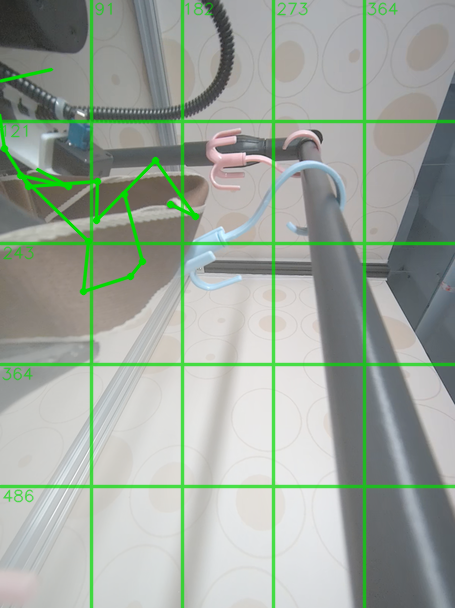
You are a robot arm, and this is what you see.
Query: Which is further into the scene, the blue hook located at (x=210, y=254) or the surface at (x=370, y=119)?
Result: the surface at (x=370, y=119)
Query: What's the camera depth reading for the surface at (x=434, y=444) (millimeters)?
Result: 358 mm
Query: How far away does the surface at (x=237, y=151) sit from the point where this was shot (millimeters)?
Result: 288 mm
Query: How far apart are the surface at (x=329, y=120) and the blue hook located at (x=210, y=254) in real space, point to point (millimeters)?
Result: 557 mm
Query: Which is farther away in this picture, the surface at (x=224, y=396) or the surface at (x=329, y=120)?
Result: the surface at (x=329, y=120)
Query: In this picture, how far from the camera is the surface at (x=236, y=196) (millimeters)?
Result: 645 mm
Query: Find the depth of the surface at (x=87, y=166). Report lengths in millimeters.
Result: 214 mm
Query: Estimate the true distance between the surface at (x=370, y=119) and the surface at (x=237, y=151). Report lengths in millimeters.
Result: 391 mm
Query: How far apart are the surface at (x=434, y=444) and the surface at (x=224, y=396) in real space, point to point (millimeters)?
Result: 293 mm
